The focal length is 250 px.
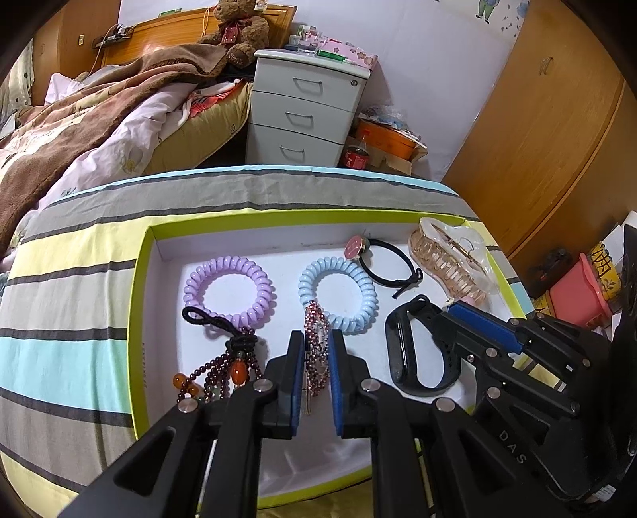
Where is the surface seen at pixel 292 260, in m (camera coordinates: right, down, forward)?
(-0.015, -0.009, 0.169)

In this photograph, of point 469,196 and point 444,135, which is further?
point 444,135

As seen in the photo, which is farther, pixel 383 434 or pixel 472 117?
pixel 472 117

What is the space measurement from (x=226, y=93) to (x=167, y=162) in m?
0.38

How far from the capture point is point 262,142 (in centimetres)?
85.6

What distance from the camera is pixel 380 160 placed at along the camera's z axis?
39.64 inches

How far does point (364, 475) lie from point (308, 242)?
0.15m

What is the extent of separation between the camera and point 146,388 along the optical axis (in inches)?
3.35

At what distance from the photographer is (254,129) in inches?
31.99

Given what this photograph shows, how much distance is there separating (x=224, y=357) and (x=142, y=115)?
1.873ft

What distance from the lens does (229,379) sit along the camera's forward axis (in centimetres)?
10.8

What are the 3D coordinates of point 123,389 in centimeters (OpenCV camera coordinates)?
(-10.6, 6.4, 9.3)

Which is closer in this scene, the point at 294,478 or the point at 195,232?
the point at 294,478

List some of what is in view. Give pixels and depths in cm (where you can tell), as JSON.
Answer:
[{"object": "purple coil hair tie", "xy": [229, 293]}, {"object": "cola bottle", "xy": [356, 157], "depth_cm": 93.3}, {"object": "orange box", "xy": [386, 139], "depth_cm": 95.9}, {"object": "black wristband", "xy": [418, 351]}, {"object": "maroon beaded bracelet", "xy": [316, 351]}, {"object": "dark beaded tassel", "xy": [231, 366], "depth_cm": 10.9}]

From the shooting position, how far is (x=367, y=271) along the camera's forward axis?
0.17 metres

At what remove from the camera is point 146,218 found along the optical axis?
0.16 metres

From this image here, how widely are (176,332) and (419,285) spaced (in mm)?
177

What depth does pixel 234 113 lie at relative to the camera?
0.69 m
